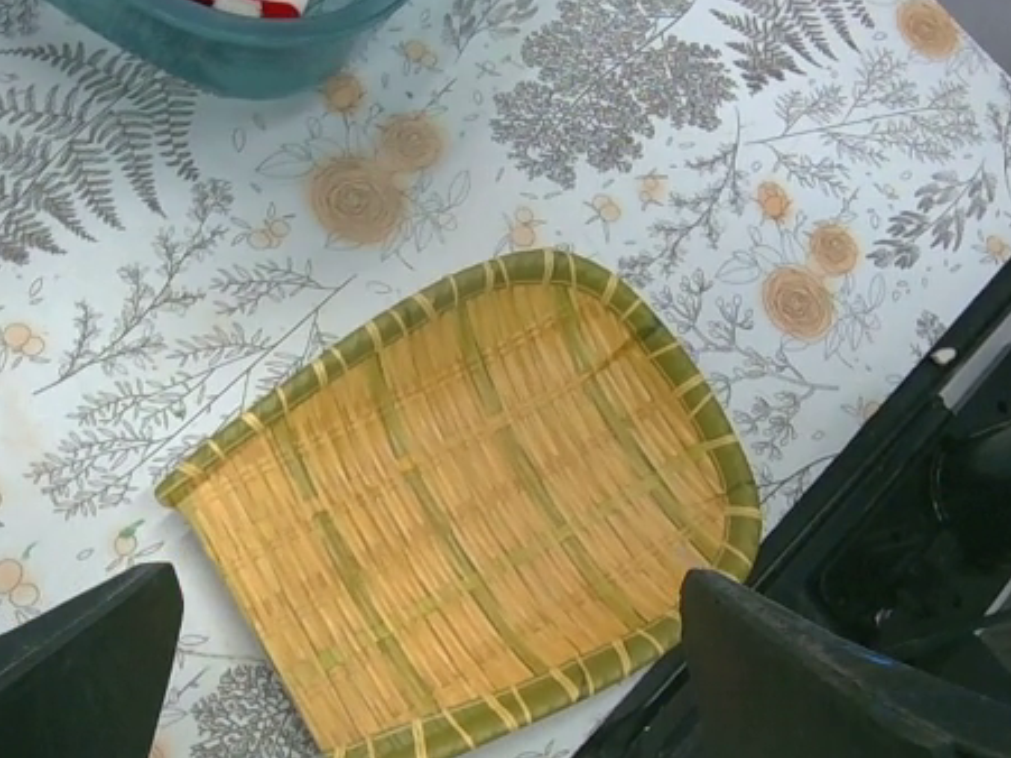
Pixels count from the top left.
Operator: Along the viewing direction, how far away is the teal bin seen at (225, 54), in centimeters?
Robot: 33.9 centimeters or so.
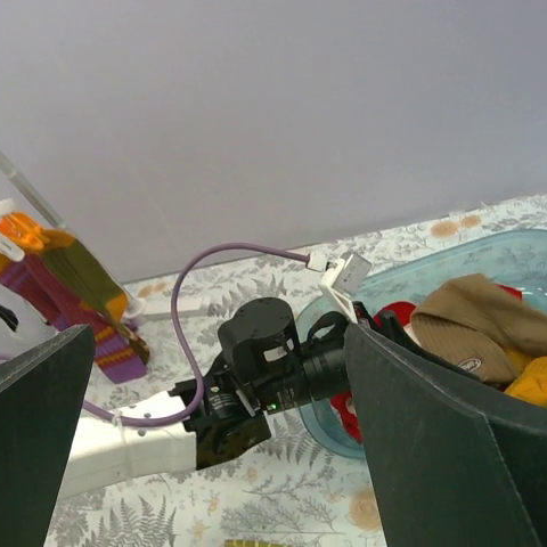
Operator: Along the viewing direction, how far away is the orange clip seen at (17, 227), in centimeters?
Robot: 59.2 centimeters or so.
